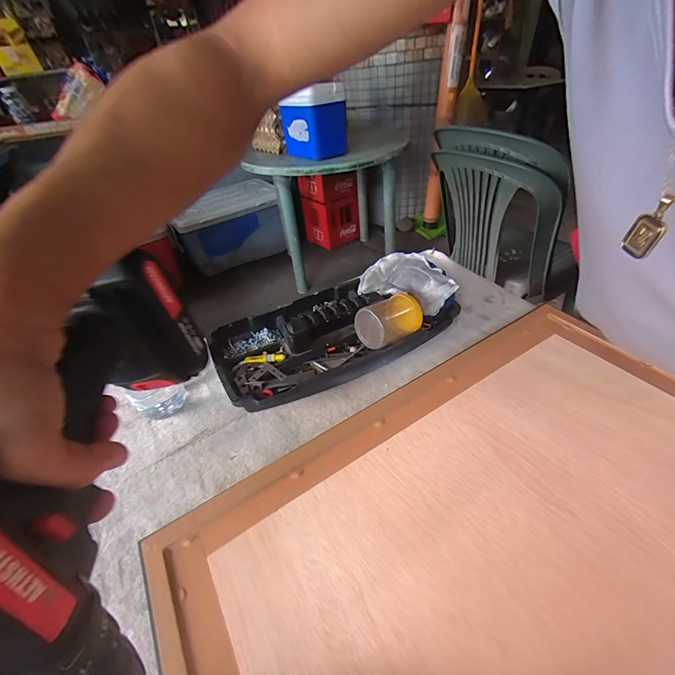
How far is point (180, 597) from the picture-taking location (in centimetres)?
29.4

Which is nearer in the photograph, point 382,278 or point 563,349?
point 563,349

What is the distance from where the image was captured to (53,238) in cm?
16.9

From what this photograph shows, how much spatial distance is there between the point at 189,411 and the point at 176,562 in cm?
18.8

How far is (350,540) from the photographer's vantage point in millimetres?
315

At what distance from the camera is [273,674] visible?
25.1 centimetres

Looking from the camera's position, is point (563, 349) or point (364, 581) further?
point (563, 349)

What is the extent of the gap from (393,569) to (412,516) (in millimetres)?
49

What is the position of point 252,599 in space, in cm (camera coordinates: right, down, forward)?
(-7.1, 21.9, 28.8)

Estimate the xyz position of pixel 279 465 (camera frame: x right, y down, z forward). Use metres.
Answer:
(-0.063, 0.139, 0.375)

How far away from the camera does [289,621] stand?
0.274m

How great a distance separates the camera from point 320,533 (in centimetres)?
32.2

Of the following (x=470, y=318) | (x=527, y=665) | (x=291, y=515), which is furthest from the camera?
(x=470, y=318)

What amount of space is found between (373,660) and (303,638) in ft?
0.179

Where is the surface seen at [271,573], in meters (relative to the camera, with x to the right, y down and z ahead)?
(-0.058, 0.206, 0.301)

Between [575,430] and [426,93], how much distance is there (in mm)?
2416

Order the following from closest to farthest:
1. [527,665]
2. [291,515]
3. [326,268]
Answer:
[527,665] < [291,515] < [326,268]

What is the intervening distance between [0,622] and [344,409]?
34.9cm

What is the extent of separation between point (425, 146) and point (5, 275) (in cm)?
267.5

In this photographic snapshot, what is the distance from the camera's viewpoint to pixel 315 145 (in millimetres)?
1505

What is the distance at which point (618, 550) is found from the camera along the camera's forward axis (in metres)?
0.297

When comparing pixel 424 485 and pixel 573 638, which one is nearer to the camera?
pixel 573 638

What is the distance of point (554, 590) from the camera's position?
27.7 centimetres
